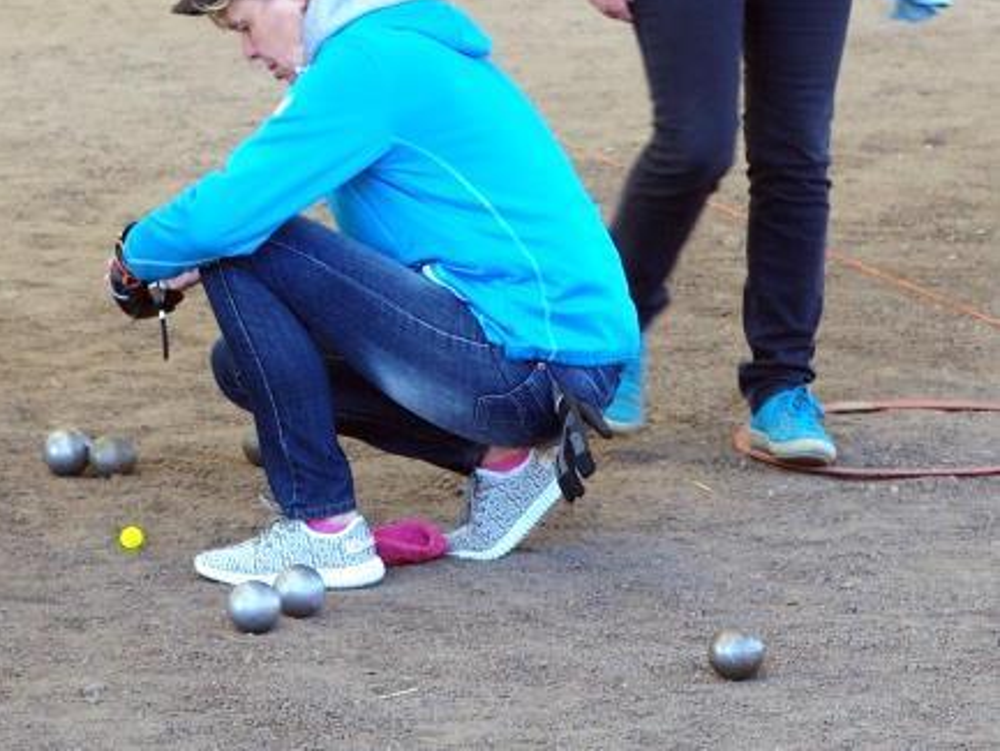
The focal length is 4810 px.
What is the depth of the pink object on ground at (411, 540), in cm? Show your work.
Endpoints: (375, 547), (447, 537)
True size ≈ 10.7 cm
Apparent size = √((447 − 375)² + (547 − 537)²) = 73 px
Depth = focal length × true size ÷ apparent size = 4810 × 10.7 ÷ 73 = 705.0 cm
